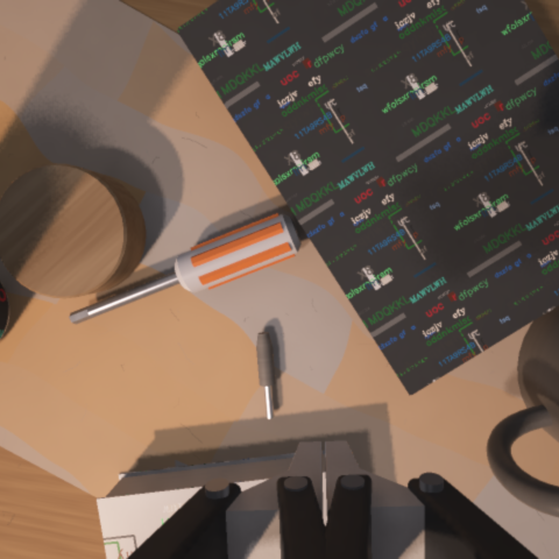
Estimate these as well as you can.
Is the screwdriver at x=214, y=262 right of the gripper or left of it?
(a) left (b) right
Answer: (a)
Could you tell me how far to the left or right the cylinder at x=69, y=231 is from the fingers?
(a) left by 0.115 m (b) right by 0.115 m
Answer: (a)
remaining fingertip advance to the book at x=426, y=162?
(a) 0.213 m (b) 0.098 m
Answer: (b)
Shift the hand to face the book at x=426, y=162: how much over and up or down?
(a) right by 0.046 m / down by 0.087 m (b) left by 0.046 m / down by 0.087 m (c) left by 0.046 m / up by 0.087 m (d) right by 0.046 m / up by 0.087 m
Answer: (d)
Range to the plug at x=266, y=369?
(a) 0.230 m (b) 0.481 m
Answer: (a)
